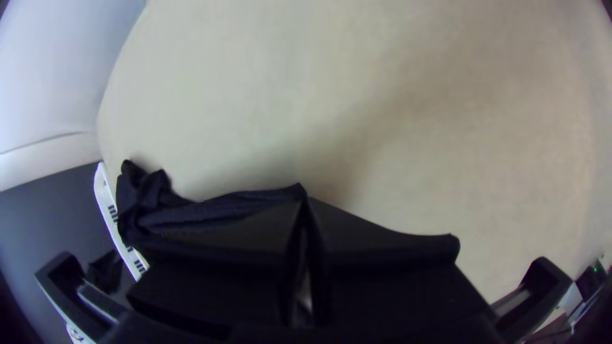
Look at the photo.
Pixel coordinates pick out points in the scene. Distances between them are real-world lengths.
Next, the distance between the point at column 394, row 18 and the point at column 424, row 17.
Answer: 0.9 inches
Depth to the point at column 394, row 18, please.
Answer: 5.0 inches
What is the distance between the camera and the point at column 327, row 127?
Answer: 6.4 inches
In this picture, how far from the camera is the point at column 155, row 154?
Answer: 10.8 inches
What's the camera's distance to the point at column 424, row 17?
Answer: 4.7 inches
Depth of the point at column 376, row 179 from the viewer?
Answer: 6.1 inches
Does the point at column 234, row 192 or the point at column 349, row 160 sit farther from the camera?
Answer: The point at column 234, row 192
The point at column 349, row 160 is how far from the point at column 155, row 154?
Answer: 11.2 inches
